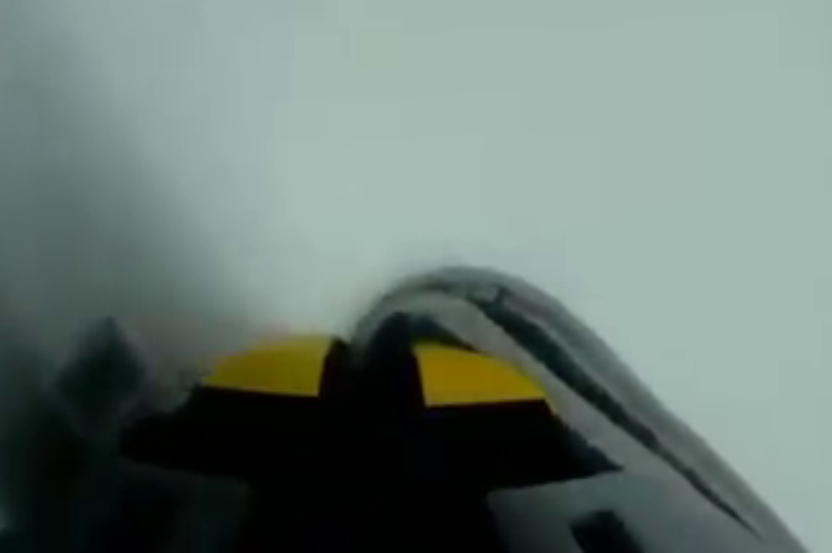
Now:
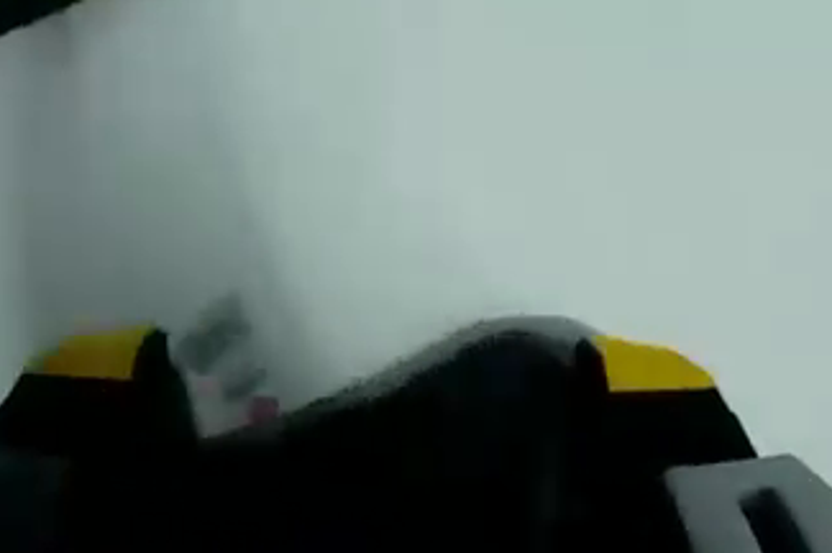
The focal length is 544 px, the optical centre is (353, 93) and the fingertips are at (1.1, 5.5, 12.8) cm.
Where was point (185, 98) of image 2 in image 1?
[10, 61]
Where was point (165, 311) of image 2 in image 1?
[45, 326]
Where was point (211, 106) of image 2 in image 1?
[38, 64]
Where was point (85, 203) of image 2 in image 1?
out of view
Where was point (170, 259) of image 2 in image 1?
[33, 256]
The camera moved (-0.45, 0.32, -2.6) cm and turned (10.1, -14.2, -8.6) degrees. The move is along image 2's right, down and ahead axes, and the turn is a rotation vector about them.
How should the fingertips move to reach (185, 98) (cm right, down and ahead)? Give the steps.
Same point in image 1: (10, 61)
Lens distortion: too large to triangulate
Depth by eye ≈ 21.2 cm
Right of the camera ≈ -6.8 cm
Down from the camera ≈ 0.2 cm
Offset = (right, down, depth) - fingertips = (-6.8, 0.2, 21.2) - (1.1, 5.5, 12.8) = (-7.9, -5.3, 8.4) cm
Between the fingers? no
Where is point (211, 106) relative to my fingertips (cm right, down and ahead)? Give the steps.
Same point in image 1: (38, 64)
Lens distortion: too large to triangulate
Depth by eye ≈ 20.9 cm
Right of the camera = (x - centre x) * depth / focal length = (211 - 353) * 20.9 / 544 = -5.5 cm
Down from the camera = (y - centre y) * depth / focal length = (106 - 93) * 20.9 / 544 = 0.5 cm
Offset = (right, down, depth) - fingertips = (-5.5, 0.5, 20.9) - (1.1, 5.5, 12.8) = (-6.6, -5.0, 8.1) cm
Between the fingers? no
